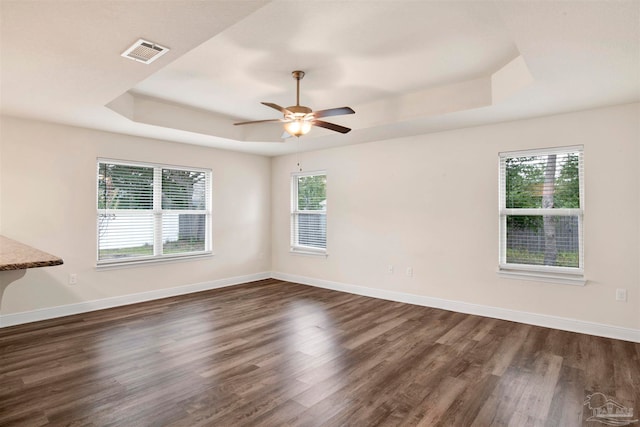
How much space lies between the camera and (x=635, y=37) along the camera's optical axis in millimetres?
2234

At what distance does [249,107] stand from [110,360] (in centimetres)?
332

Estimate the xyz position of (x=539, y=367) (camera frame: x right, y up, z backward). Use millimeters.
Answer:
(1883, -1321, -2947)

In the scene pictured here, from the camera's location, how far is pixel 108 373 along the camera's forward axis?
2.81 m

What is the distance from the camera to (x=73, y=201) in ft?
14.8

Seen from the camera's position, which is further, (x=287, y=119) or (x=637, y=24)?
(x=287, y=119)

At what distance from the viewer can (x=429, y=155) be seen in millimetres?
4918

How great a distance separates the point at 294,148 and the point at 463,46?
3528 millimetres

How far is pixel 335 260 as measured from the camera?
6000 mm

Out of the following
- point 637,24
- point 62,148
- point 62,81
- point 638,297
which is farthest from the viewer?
point 62,148

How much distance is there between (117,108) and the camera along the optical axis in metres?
3.93

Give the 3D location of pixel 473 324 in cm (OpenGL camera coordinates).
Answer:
(183, -132, -410)

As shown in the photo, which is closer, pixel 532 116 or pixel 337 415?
pixel 337 415

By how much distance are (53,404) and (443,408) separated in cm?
266

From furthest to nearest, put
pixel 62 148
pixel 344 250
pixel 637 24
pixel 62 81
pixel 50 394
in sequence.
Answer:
1. pixel 344 250
2. pixel 62 148
3. pixel 62 81
4. pixel 50 394
5. pixel 637 24

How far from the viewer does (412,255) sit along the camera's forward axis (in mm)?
5102

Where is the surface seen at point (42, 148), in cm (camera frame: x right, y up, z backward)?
(-343, 80, -425)

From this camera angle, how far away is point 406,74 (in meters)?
3.60

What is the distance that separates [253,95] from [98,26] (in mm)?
2200

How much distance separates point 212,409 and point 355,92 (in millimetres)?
3534

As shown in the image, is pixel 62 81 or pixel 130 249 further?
pixel 130 249

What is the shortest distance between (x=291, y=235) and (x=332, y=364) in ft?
12.7

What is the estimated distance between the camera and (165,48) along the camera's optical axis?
2.39m
